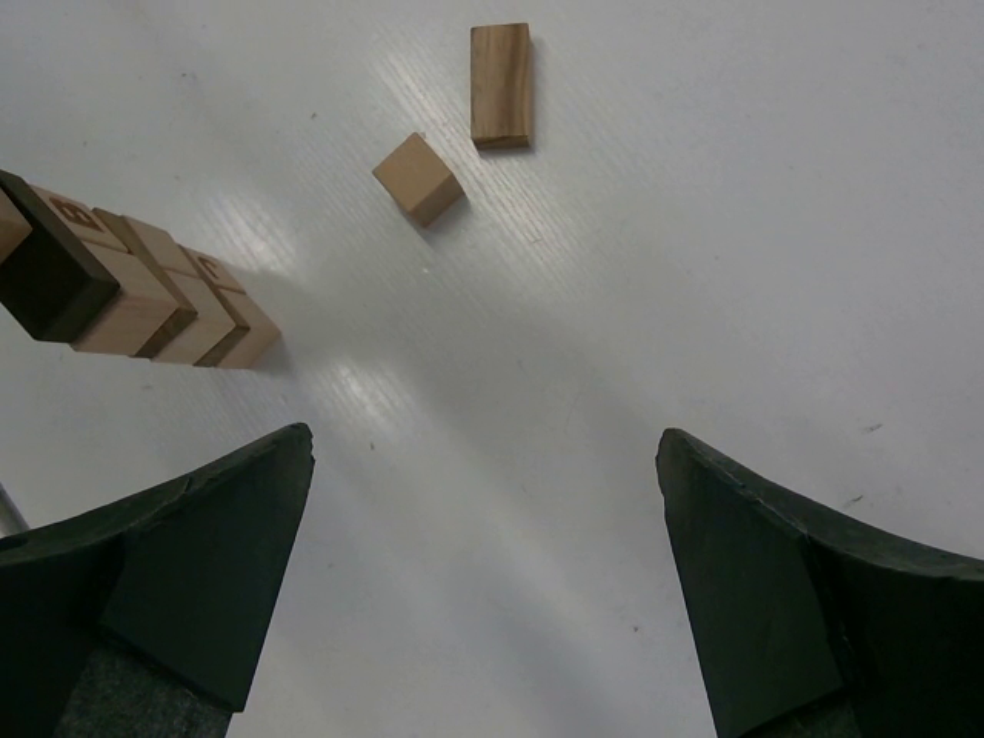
Does the small cube at pixel (425,188) lie within 100mm of the gripper's fingertips in a direct line? (yes/no)
no

Down or up in the picture: which way must the longer block at pixel (500,46) go to end up at the small cube at pixel (425,188)?
down

Would the fingertips move past the longer block at pixel (500,46) with the gripper advancing 100mm? (yes/no)
no

